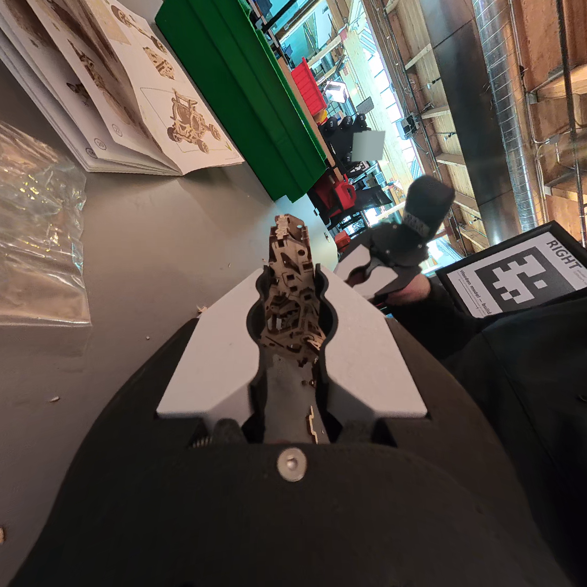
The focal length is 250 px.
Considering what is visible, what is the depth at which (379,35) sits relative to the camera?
4701 mm

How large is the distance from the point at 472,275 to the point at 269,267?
2.657 ft

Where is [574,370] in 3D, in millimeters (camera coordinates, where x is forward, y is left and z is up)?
(228, -260, -71)

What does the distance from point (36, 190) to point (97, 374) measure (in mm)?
84

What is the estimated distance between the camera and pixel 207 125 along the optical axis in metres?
0.257

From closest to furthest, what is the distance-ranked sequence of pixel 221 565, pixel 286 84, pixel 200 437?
1. pixel 221 565
2. pixel 200 437
3. pixel 286 84

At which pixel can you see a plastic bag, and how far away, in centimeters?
(38, 238), 10.6 centimeters

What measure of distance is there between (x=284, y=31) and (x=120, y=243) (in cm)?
695.4

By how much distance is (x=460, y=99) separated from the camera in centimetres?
332.6

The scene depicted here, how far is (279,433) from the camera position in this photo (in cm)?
18.8

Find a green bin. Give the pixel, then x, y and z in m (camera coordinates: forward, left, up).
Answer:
(241, 89), at (0.336, 0.071, 0.279)

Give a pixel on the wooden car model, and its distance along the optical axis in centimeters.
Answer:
[290, 301], 14.1 centimeters

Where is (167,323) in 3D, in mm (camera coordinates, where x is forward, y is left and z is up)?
(146, 75, -18)

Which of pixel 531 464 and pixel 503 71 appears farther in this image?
pixel 503 71

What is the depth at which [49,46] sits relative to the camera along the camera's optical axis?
0.139 meters

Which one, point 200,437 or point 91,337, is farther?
point 91,337

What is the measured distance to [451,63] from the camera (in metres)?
3.166

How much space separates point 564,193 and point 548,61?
1.538 m

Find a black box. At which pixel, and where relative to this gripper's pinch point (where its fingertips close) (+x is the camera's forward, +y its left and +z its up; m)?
(514,276), offset (0.524, -0.607, 0.031)

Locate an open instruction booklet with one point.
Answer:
(127, 95)

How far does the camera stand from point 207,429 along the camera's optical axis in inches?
2.48

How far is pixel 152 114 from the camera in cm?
20.9
